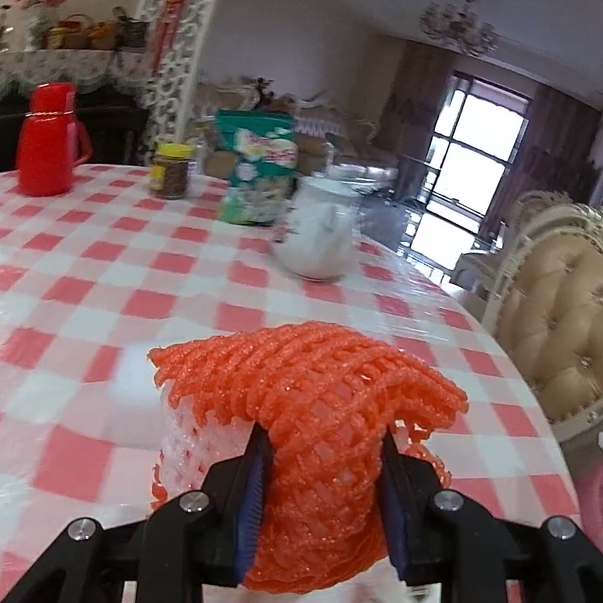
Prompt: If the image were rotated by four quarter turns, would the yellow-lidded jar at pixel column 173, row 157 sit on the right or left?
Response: Left.

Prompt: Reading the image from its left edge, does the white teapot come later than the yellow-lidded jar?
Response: Yes.

